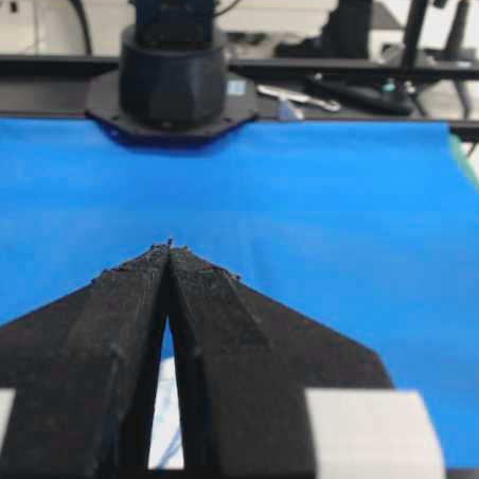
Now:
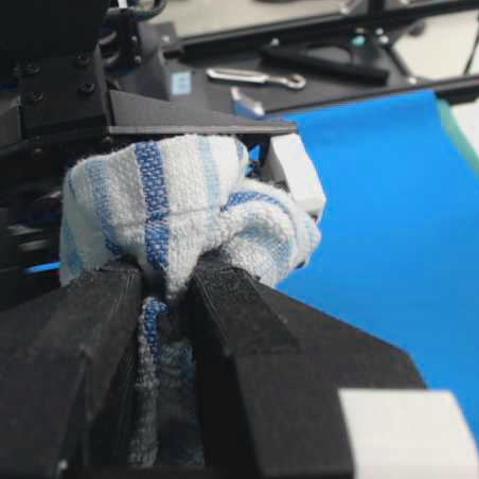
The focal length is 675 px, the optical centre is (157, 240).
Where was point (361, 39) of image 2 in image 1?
[392, 87]
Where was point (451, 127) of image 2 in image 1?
[460, 157]
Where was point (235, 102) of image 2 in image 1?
[281, 104]
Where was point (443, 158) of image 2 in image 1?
[446, 172]
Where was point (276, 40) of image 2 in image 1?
[319, 75]
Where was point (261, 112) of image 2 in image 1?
[301, 117]
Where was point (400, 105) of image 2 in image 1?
[416, 130]
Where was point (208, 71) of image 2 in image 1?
[258, 87]
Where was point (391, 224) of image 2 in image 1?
[395, 207]
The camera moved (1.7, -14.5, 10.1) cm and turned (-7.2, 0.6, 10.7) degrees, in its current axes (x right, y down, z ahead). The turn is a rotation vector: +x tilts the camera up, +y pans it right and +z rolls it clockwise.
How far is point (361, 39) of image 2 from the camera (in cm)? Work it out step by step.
In image 1: (392, 87)
Lens distortion: small
Without the rotation = (392, 87) rotated by (7.2, -0.6, -10.7) degrees = (352, -47)
Shift in y = -47 - 39 = -86 px
Pixels from centre = -47 - 240 = -287 px
Depth = (focal length × move down - pixels from centre × move ahead) / shift = (675 × (-14.5) - (-287) × 10.1) / (-86) = (-9787.5 - (-2898.7)) / (-86) = -6888.8 / (-86) = 80.1 cm
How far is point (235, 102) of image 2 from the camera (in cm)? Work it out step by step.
In image 1: (281, 104)
Lens distortion: small
Without the rotation = (281, 104) rotated by (7.2, -0.6, -10.7) degrees = (242, -7)
Shift in y = -7 - 102 = -109 px
Pixels from centre = -7 - 240 = -247 px
Depth = (focal length × move down - pixels from centre × move ahead) / shift = (675 × (-14.5) - (-247) × 10.1) / (-109) = (-9787.5 - (-2494.7)) / (-109) = -7292.8 / (-109) = 66.9 cm
